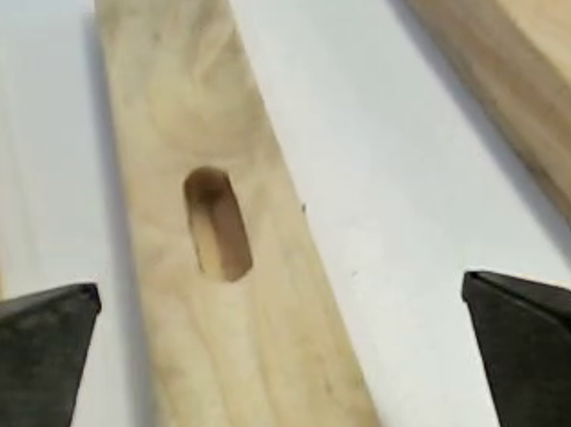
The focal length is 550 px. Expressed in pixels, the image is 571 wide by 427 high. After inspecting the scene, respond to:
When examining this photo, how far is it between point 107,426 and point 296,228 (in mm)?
65

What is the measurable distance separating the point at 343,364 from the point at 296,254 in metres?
0.03

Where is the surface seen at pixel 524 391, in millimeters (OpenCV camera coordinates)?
(33, 25, 78)

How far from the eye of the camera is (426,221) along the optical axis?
0.17m

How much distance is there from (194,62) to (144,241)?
0.205ft

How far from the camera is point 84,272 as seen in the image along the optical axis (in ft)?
0.48

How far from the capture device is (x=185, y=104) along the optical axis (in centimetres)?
15.3

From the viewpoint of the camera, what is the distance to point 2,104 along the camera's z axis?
185mm

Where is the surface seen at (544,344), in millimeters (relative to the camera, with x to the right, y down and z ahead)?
(34, 17, 74)

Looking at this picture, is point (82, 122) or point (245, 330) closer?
point (245, 330)

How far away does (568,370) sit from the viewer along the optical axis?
0.07 m

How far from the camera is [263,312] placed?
0.12 m

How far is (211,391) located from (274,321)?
2.0 cm

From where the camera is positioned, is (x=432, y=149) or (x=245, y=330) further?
(x=432, y=149)

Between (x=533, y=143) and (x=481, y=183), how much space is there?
0.02 m

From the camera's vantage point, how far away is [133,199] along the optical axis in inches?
5.27

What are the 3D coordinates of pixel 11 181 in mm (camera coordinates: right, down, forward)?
(-85, -10, 166)

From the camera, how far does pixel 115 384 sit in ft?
0.42

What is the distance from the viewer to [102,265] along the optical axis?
5.88 inches
